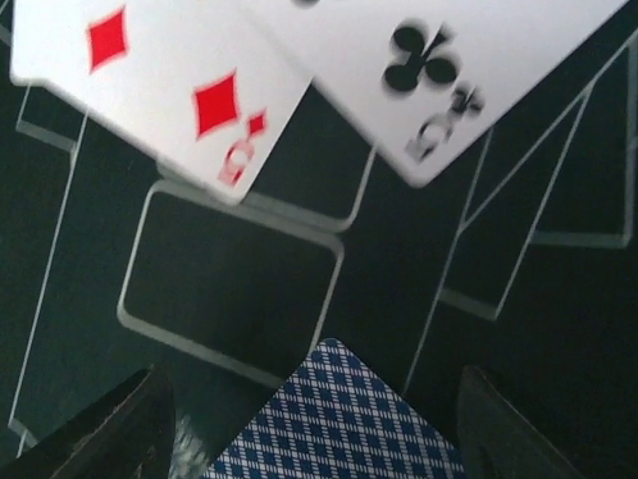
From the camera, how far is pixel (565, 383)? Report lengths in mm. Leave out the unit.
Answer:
94
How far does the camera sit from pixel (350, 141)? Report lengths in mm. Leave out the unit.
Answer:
100
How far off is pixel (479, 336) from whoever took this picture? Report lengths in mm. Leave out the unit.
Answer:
97
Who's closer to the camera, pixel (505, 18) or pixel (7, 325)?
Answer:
pixel (505, 18)
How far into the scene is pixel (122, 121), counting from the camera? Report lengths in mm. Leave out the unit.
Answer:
109
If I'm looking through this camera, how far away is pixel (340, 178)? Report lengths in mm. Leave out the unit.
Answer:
100
